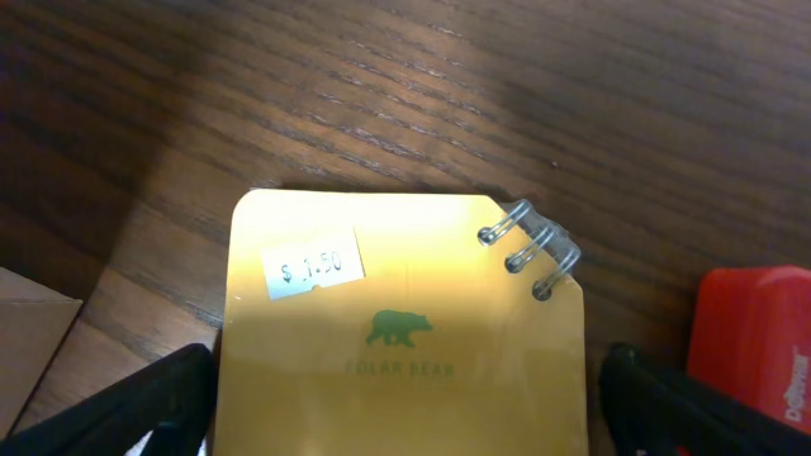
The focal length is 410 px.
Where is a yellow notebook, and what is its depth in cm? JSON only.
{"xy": [403, 328], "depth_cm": 9.2}
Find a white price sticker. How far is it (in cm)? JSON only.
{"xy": [322, 264], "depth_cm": 9.4}
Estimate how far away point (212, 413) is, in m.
0.10
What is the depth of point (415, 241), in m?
0.10
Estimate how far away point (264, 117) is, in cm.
11.2
